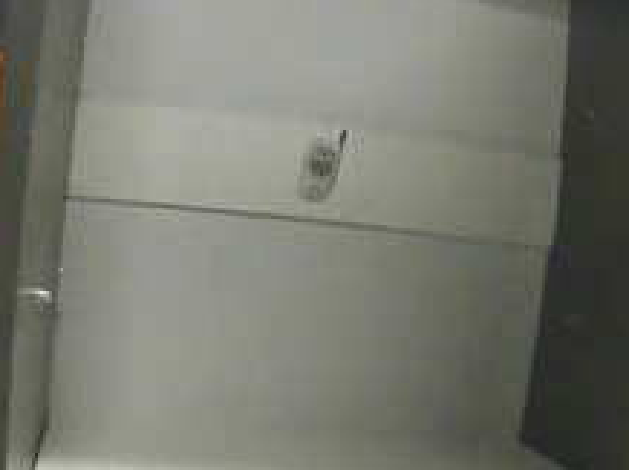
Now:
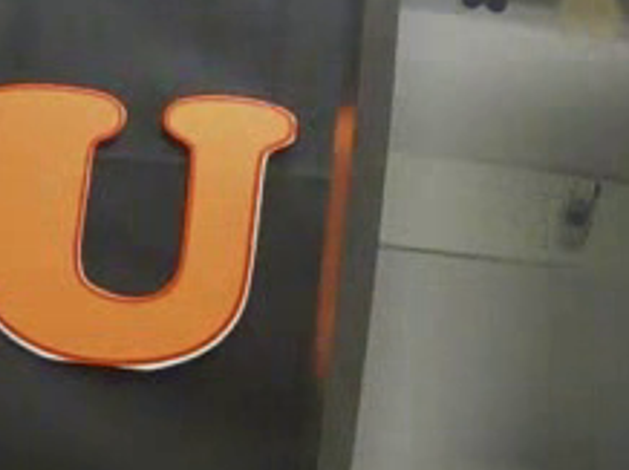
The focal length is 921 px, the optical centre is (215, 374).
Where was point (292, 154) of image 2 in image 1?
[26, 110]
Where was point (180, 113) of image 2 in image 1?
out of view
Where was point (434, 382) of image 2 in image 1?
[160, 346]
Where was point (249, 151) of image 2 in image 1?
out of view
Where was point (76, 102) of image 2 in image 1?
out of view
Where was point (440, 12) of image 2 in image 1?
out of view
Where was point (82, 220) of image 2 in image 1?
out of view
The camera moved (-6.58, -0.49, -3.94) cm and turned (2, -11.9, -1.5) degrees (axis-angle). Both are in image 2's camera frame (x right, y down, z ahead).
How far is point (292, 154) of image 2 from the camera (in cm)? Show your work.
In image 1: (26, 110)
Lens distortion: too large to triangulate
Estimated depth ≈ 81.1 cm
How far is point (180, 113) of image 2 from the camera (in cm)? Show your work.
In image 1: out of view, so can't triangulate
Estimated depth ≈ 81.6 cm
